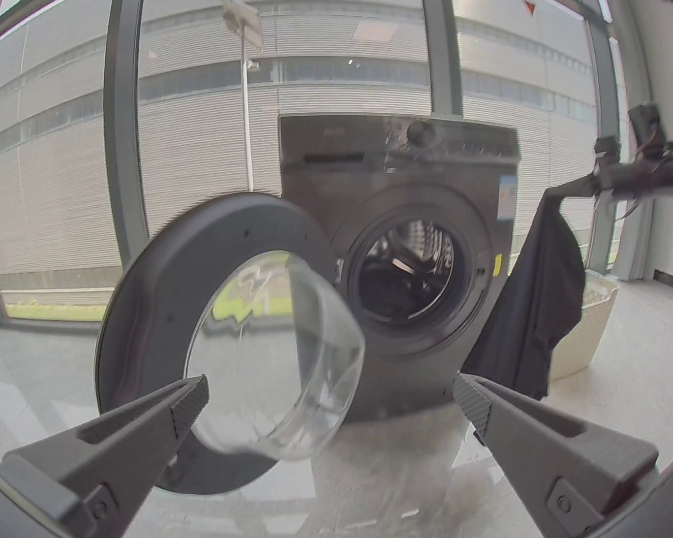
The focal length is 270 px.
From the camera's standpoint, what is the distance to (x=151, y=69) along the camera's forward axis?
2.815 feet

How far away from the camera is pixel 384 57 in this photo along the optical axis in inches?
39.10

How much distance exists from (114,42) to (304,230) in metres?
1.294

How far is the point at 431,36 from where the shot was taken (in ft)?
3.006

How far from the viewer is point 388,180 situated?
535 mm

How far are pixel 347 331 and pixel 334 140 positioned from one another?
14.23 inches

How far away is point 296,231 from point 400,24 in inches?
50.93

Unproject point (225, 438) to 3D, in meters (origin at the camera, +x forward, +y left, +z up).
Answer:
(0.302, 0.142, -0.226)

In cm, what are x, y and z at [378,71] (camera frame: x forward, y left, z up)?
(101.2, -20.5, 89.8)

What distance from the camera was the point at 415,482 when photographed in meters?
0.569

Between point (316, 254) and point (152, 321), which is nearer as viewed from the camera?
point (152, 321)

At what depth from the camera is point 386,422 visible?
30.12 inches

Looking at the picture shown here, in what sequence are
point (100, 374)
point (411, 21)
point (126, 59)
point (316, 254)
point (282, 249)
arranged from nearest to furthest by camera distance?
point (100, 374)
point (282, 249)
point (316, 254)
point (126, 59)
point (411, 21)

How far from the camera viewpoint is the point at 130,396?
0.639ft

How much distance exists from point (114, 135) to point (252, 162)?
625 millimetres

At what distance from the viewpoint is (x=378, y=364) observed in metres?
0.691

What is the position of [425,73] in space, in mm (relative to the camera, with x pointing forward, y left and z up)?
(1036, -440, 923)

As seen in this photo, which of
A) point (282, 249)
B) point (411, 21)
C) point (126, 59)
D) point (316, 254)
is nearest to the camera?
point (282, 249)

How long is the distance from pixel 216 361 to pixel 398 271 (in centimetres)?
59.5

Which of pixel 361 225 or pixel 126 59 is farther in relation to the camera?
pixel 126 59

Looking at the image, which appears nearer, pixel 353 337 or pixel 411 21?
pixel 353 337

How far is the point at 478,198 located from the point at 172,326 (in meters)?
0.654

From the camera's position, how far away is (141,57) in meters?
0.825
